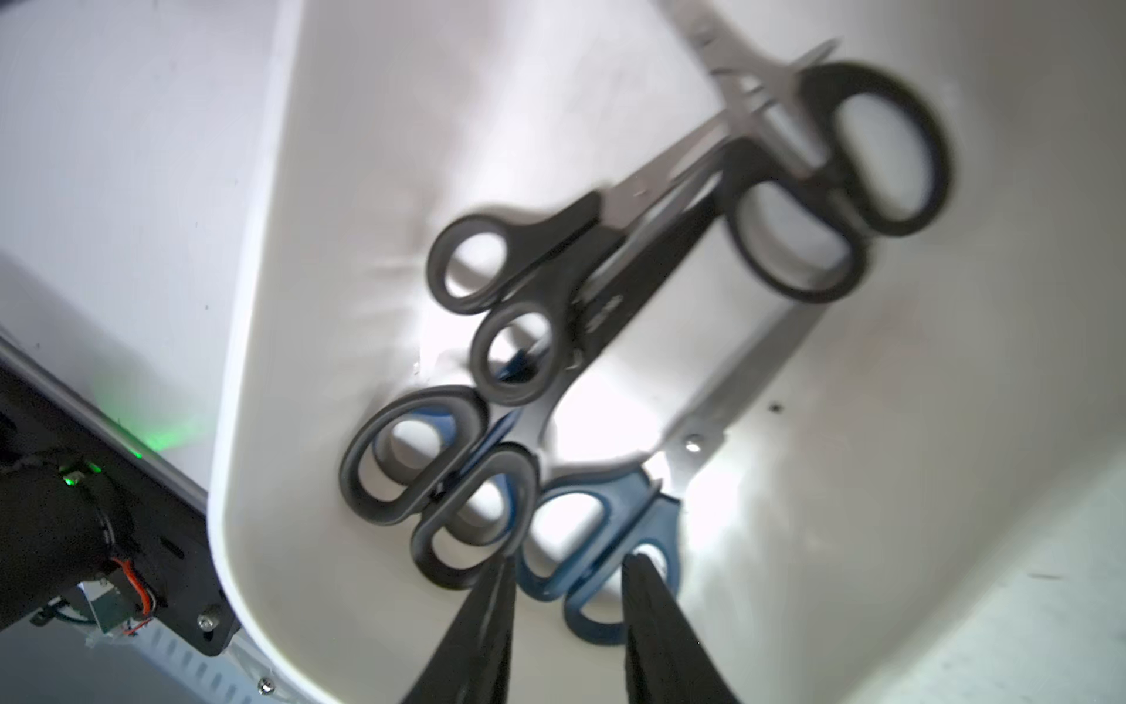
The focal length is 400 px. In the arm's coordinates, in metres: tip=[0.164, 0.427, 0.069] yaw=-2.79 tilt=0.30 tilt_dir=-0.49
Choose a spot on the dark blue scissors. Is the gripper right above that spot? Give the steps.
Dark blue scissors: at (615, 534)
Where the gripper would land: (593, 457)
Offset right in the image ≈ 0.010 m
Offset up in the image ≈ -0.025 m
Image right, in the arm's axes = (cos(yaw), sin(yaw)) = (cos(-2.79), sin(-2.79)) = (-0.939, -0.344)
Image up, in the arm's axes = (-sin(yaw), cos(yaw)) = (0.344, -0.939)
Move = offset right × image right + offset up × image up = 0.010 × (-0.939, -0.344) + (-0.025) × (0.344, -0.939) = (-0.018, 0.020) m
New position = tip + move = (0.164, 0.427) + (-0.018, 0.020) = (0.146, 0.447) m
Distance to move = √((-0.018)² + 0.020²) = 0.027 m
Lined up (within 0.02 m)? 0.027 ≥ 0.02, so no
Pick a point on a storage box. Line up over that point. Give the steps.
Storage box: at (274, 305)
Where the gripper would land: (593, 457)
Offset right in the image ≈ -0.074 m
Offset up in the image ≈ 0.058 m
Image right, in the arm's axes = (cos(yaw), sin(yaw)) = (cos(-2.79), sin(-2.79)) = (-0.939, -0.344)
Image up, in the arm's axes = (-sin(yaw), cos(yaw)) = (0.344, -0.939)
Move = offset right × image right + offset up × image up = -0.074 × (-0.939, -0.344) + 0.058 × (0.344, -0.939) = (0.089, -0.029) m
New position = tip + move = (0.164, 0.427) + (0.089, -0.029) = (0.253, 0.398) m
Distance to move = √(0.089² + (-0.029)²) = 0.094 m
Already lined up (within 0.02 m)? 0.094 ≥ 0.02, so no
